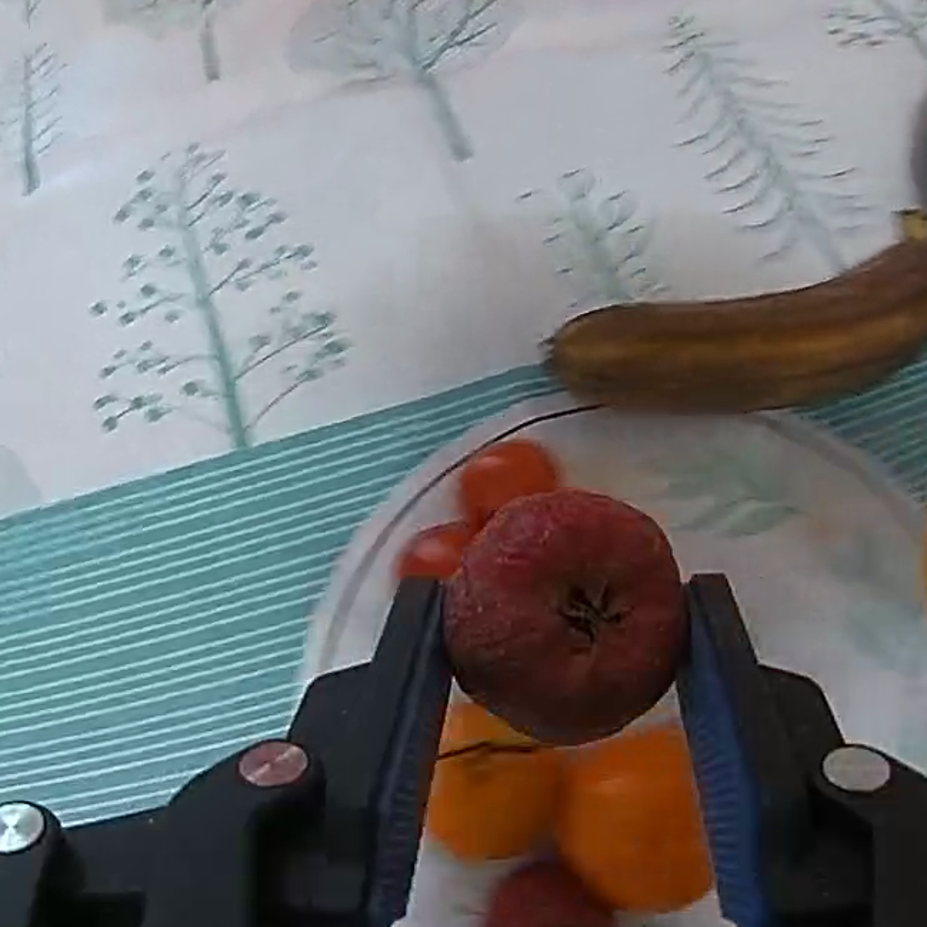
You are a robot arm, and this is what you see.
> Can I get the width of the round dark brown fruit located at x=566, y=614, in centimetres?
3.1 cm
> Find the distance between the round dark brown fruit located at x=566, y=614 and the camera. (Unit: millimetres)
104 mm
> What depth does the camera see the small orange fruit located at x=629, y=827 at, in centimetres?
17.6 cm
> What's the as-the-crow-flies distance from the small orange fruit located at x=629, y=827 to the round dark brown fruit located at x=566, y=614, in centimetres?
10.2 cm
